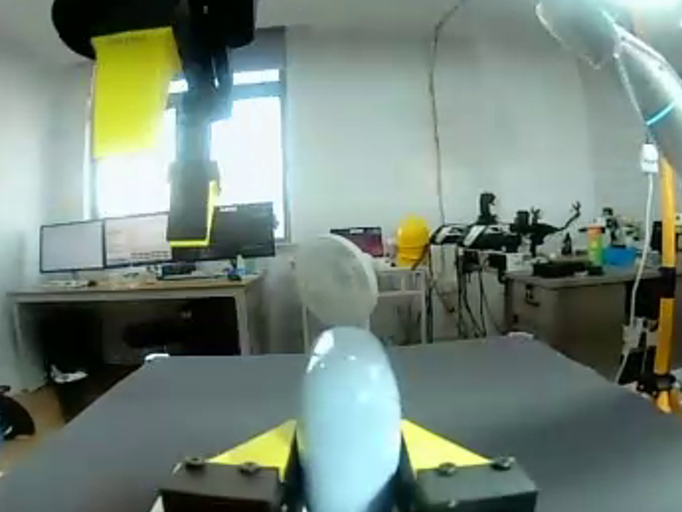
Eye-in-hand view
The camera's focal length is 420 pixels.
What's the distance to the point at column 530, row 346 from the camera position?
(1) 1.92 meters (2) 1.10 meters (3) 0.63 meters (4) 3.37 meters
(3)
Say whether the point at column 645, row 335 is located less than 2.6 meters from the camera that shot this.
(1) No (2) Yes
(2)
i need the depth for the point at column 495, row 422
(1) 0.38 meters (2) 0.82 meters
(1)
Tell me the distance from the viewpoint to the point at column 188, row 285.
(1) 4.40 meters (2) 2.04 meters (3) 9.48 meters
(2)
